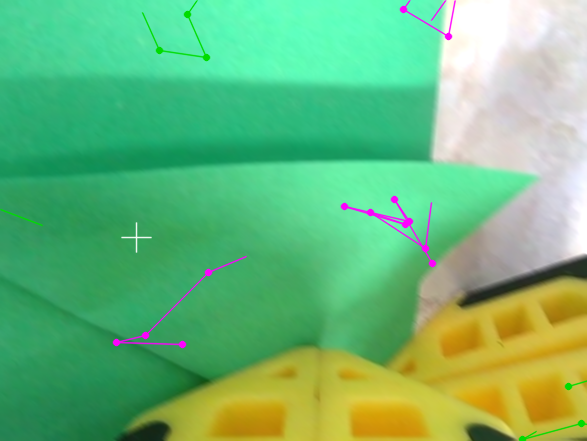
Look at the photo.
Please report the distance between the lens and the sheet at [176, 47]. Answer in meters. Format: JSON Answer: {"value_m": 0.062}
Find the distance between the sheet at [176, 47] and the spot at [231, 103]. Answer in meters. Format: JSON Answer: {"value_m": 0.011}
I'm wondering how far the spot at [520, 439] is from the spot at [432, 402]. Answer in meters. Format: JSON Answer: {"value_m": 0.013}
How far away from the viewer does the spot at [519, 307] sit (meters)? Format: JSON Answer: {"value_m": 0.093}
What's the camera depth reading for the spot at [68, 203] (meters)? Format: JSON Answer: {"value_m": 0.059}
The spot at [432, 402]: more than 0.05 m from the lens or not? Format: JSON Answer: {"value": true}
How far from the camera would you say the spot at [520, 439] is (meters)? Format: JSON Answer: {"value_m": 0.068}
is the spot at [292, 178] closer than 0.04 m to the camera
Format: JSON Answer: {"value": false}
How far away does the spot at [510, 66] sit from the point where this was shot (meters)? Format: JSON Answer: {"value_m": 0.111}
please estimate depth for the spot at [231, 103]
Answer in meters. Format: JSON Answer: {"value_m": 0.070}
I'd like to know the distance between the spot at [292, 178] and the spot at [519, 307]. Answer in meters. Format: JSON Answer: {"value_m": 0.053}
